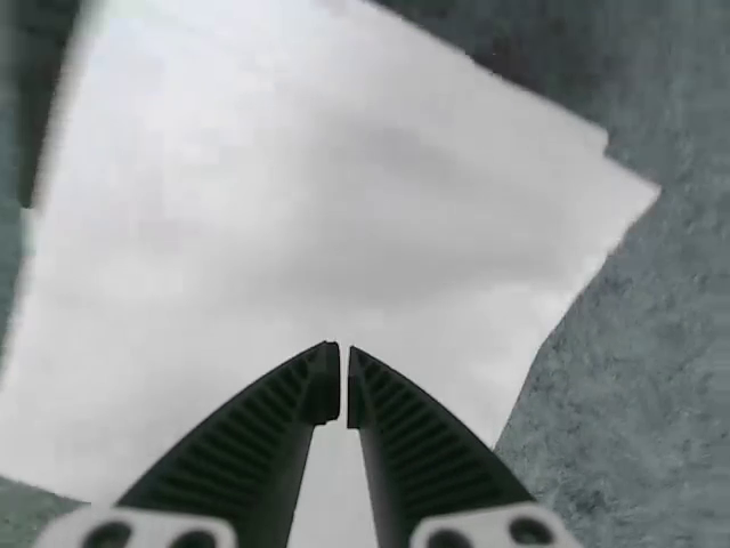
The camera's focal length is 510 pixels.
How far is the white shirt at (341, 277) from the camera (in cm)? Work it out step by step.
True size: about 19.6 cm
Edges: (33, 208), (555, 325)
Size in pixels = sqrt((555 - 33)^2 + (325 - 208)^2) = 535 px
Depth = focal length * true size / size in pixels = 510 * 19.6 / 535 = 18.7 cm
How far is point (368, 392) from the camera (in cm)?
11.4
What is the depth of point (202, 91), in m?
0.171
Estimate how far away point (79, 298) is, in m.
0.187
